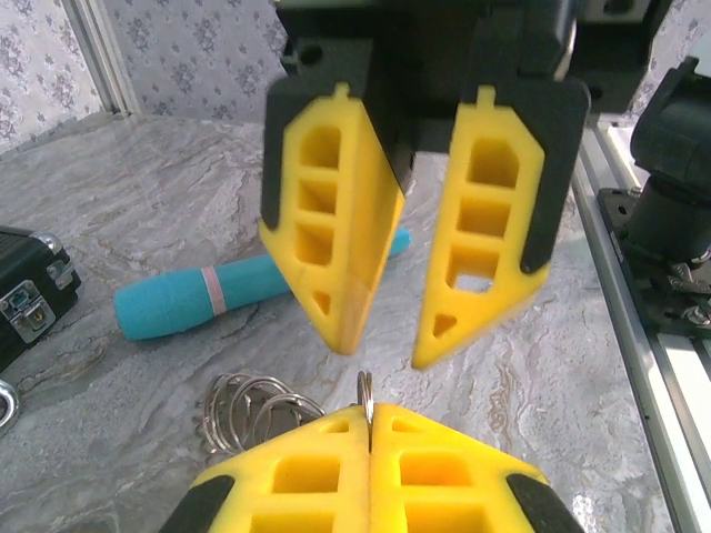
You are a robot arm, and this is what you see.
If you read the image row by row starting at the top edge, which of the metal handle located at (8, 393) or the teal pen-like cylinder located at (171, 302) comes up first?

the teal pen-like cylinder

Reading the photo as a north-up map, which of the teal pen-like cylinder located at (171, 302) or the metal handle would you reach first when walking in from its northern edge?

the teal pen-like cylinder

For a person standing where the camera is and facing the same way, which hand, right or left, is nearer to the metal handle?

left

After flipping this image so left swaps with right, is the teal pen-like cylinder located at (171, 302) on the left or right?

right

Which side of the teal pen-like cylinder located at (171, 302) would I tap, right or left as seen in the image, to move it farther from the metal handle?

left

